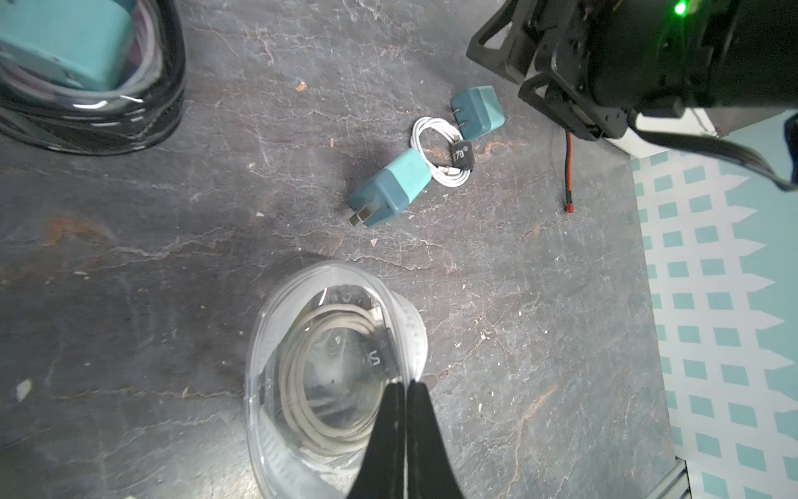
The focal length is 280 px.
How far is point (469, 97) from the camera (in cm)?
26.6
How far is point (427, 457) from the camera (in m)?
0.06
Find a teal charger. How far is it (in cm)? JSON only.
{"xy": [383, 196], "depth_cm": 17.0}
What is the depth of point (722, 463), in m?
0.49
